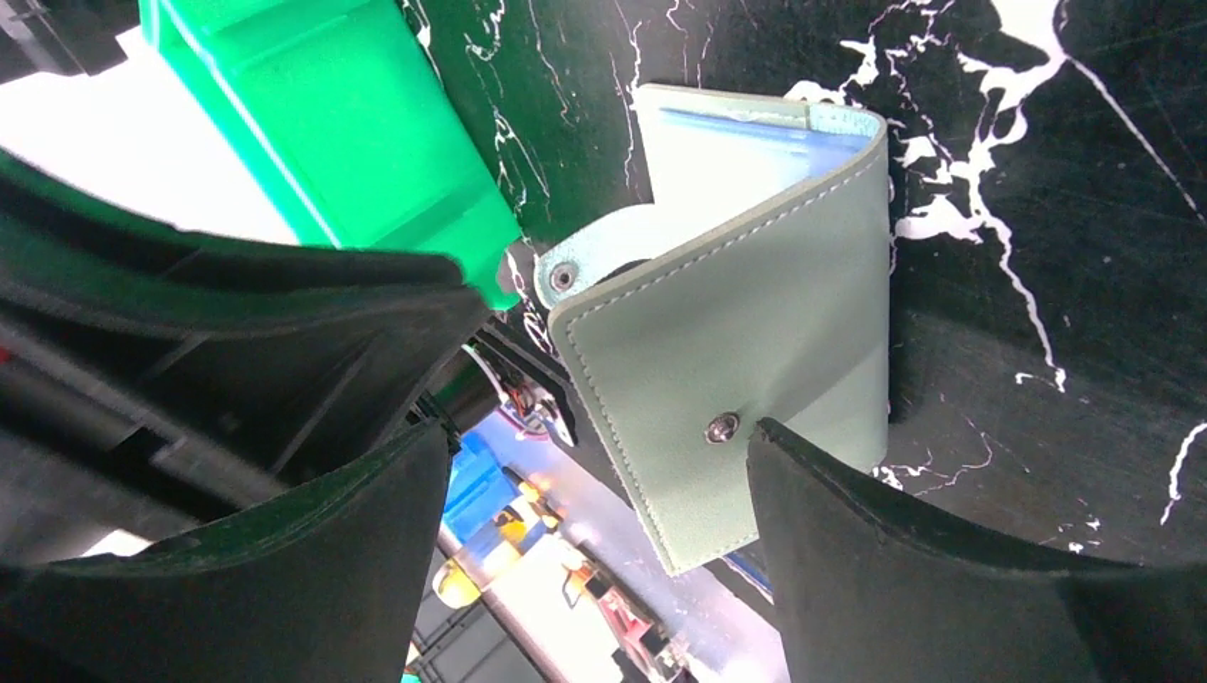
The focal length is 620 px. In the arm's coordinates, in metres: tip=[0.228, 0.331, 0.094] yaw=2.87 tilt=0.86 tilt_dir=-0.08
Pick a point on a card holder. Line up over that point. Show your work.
Card holder: pixel (715, 292)
Going straight down, the gripper lands at: (780, 253)
Offset right in the image ~ 0.012 m, ignoring height (the point only appears left of the landing spot because of the viewpoint)
Offset up in the image ~ 0.039 m, ignoring height (the point only appears below the landing spot because of the viewpoint)
Image right, in the arm's axes = (cos(yaw), sin(yaw)) = (cos(2.87), sin(2.87)) = (-0.963, 0.268)
Image up, in the arm's axes = (-sin(yaw), cos(yaw)) = (-0.268, -0.963)
Move = offset right * image right + offset up * image up = 0.012 * (-0.963, 0.268) + 0.039 * (-0.268, -0.963) = (-0.022, -0.034) m
Target = tip + move = (0.228, 0.331) + (-0.022, -0.034) = (0.206, 0.297) m
Distance to move = sqrt((-0.022)**2 + (-0.034)**2) = 0.040 m
Already lined up (within 0.02 m)? 0.040 >= 0.02, so no
